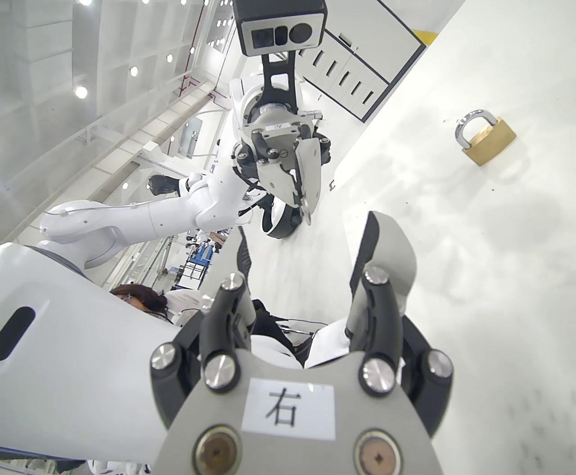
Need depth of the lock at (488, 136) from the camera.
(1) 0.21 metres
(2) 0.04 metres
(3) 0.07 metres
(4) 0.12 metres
(1)
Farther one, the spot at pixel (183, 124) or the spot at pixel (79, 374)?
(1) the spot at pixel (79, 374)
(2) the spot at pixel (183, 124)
(2)
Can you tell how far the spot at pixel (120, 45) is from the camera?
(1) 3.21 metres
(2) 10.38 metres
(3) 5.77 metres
(1)
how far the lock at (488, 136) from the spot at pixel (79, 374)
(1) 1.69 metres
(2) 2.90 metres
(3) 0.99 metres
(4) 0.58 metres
(4)
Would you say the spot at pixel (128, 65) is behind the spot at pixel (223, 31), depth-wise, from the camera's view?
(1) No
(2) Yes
(1)
